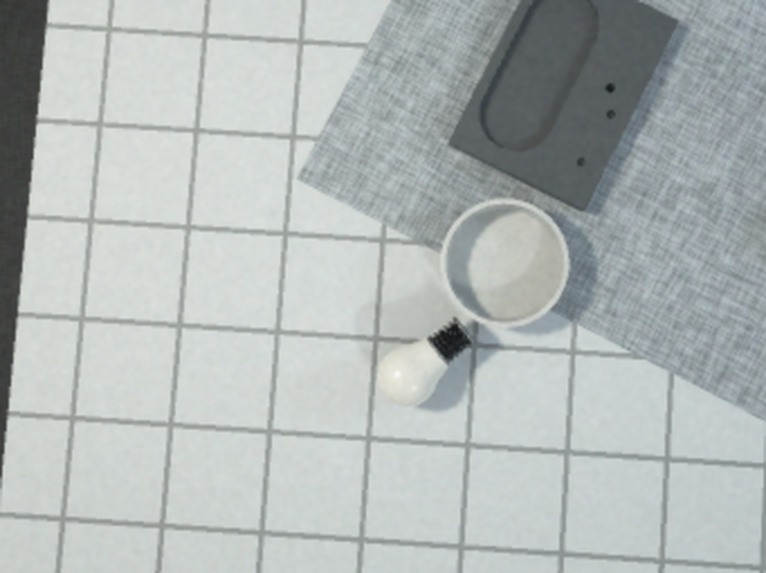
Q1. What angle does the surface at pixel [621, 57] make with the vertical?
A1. 90°.

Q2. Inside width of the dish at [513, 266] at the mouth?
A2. 0.06 m.

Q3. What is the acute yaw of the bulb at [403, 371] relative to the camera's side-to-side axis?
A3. 39°.

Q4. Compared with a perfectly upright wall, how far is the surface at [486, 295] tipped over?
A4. 90°.

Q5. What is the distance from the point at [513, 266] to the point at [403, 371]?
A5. 0.07 m.

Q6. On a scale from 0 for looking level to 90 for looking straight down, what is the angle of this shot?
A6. 84°.

